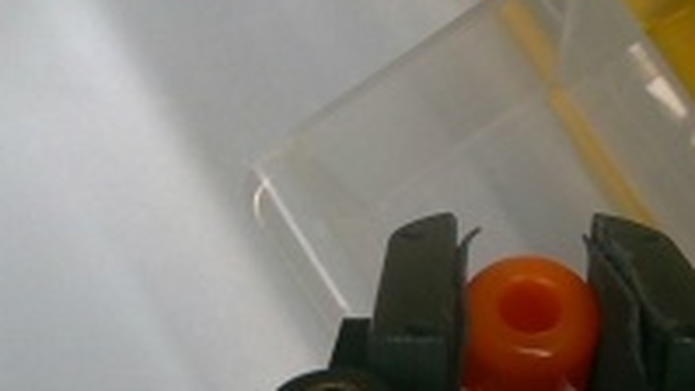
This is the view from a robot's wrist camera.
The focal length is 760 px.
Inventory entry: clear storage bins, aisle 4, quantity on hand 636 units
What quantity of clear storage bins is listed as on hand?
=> 636 units
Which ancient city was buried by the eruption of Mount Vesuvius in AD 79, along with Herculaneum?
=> Pompeii
What's the z-distance of the point at (564, 305) from the camera (centimetres)? A rough figure will do. Return JSON.
=> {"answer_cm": 9}
Guess how far the point at (179, 382) is from the lens. Give it in centimetres. A rough figure will do. Return JSON.
=> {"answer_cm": 34}
Distance of the small orange peg at (529, 368) from camera < 20 centimetres? Return JSON.
=> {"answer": true}
Which would the camera see as farther away: the point at (490, 301) or the point at (389, 5)? Return JSON.
=> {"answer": "point at (389, 5)"}
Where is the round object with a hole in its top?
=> Between the gripper's two dark fingers
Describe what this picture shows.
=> A gripper with dark fingers holds a rounded orange piece with a hole in it, near a clear plastic container on a pale surface.
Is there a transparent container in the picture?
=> Yes, there is.
